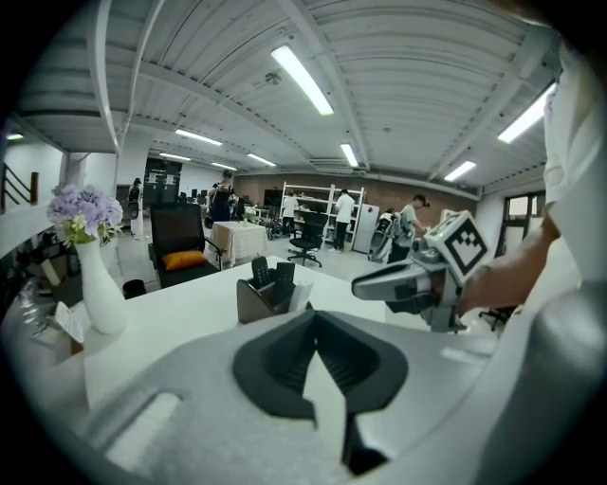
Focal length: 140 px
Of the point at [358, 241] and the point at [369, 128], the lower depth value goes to the point at [369, 128].
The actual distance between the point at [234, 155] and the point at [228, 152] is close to 0.29 metres.
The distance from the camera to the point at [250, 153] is 3.80 metres.
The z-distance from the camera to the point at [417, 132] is 1.89 metres.
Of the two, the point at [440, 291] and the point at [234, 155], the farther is the point at [234, 155].
